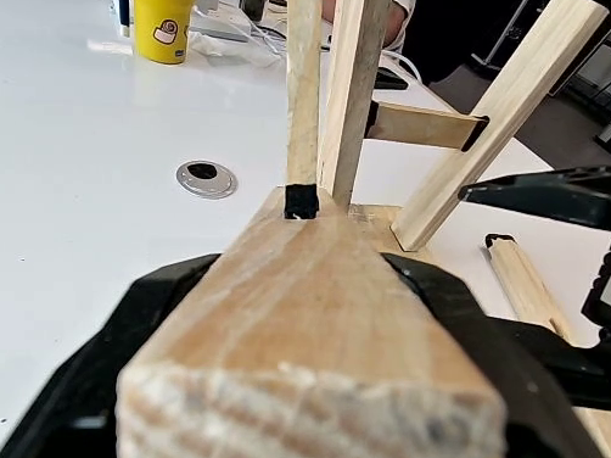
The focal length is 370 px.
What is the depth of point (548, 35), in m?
0.244
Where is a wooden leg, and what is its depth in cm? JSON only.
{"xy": [570, 18], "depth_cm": 23.0}
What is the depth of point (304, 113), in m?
0.097
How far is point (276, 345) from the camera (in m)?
0.055
